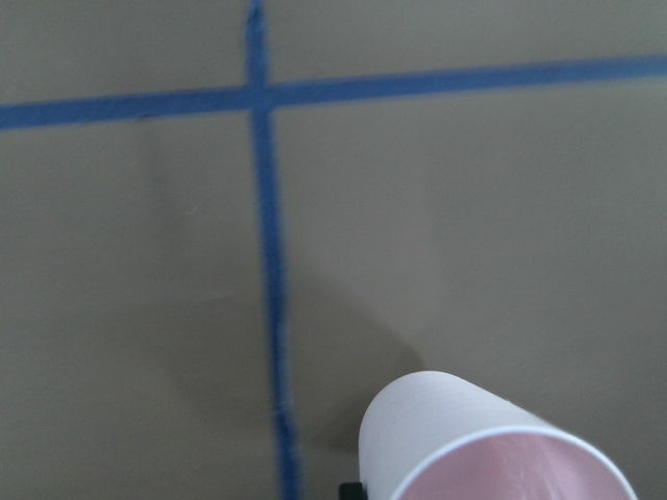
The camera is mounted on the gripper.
[request] What depth does the camera see the surface at <239, 349> at?
[reply] 21.8 cm.
[request] I want to know how far the surface at <565, 315> is from the camera.
[reply] 24.0 cm.
[request] Checking: how far is the surface at <426, 427> from my camera right now?
[reply] 17.2 cm.
